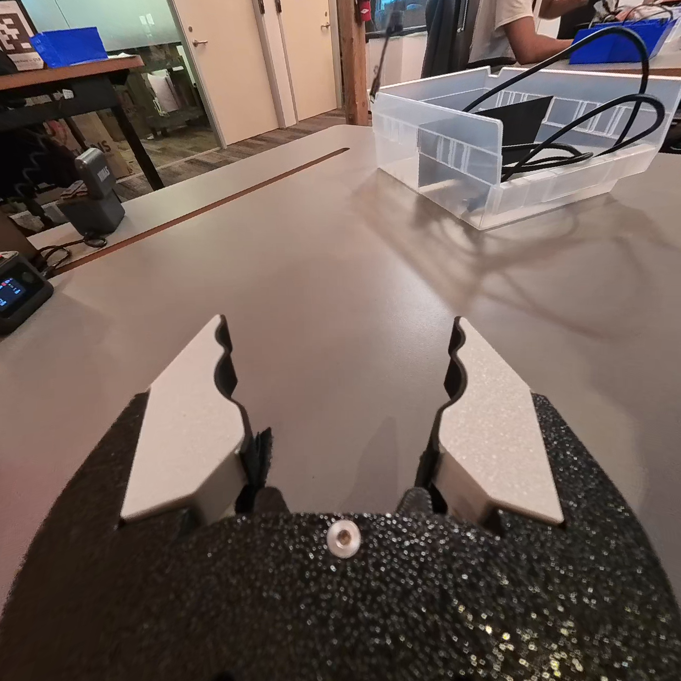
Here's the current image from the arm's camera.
How much farther than the point at (50, 432) is the bare grey table @ (313, 258) from the camera? Roughly is fine. Say it as you would aloud.
Answer: one hundred nineteen millimetres
Tell me the distance from the viewpoint to the point at (3, 398). Roughly is fine. Say it as you would aloud.
Answer: two hundred twenty-two millimetres
What's the distance between the point at (655, 659) and the bare grey table @ (313, 258)? Roughly is fine. Say it as you would aloud.
Answer: three hundred sixteen millimetres
Does the point at (265, 313) lie beyond 100 millimetres of the camera? Write 1 for yes and 0 for no.
Answer: 1
Check if the point at (579, 302) is closer to camera than the point at (288, 42). Write 1 for yes and 0 for no.
Answer: 1
